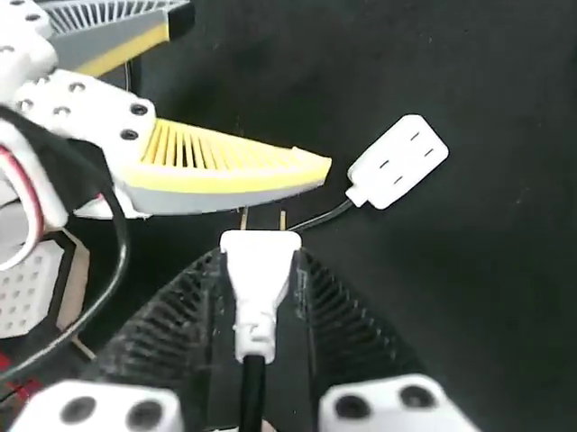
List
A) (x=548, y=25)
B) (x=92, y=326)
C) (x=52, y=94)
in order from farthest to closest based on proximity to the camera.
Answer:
(x=92, y=326)
(x=548, y=25)
(x=52, y=94)

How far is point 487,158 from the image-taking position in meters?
0.24

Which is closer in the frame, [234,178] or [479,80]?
[234,178]

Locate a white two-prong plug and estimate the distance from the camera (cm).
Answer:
[259,256], 13.2 cm

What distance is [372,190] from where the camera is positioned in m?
0.23

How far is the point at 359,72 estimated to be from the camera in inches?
9.10

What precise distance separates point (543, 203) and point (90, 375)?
10.20 inches

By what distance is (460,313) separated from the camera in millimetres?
264

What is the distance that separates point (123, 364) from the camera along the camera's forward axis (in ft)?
0.28

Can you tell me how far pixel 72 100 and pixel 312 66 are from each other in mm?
137

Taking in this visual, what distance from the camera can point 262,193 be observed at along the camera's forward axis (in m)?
0.14

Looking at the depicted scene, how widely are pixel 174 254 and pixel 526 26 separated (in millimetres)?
241

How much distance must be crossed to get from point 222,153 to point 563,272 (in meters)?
0.24

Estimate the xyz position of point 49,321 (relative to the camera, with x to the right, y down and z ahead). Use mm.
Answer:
(-150, 72, 264)

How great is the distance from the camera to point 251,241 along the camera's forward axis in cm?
13.5

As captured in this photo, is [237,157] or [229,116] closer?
[237,157]

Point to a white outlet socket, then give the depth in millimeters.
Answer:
[399, 160], 223 millimeters

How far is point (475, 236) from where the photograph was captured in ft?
0.83

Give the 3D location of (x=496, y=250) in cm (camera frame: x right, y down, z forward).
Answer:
(13.2, 2.5, 25.4)
